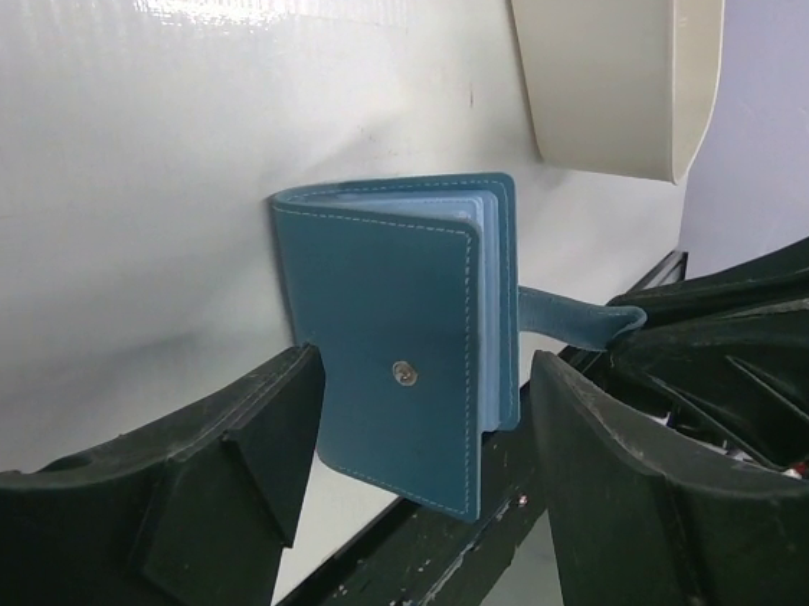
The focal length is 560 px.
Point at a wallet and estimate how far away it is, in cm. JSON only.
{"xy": [405, 292], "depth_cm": 16.7}
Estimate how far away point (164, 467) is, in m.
0.070
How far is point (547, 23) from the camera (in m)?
0.273
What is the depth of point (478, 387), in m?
0.167
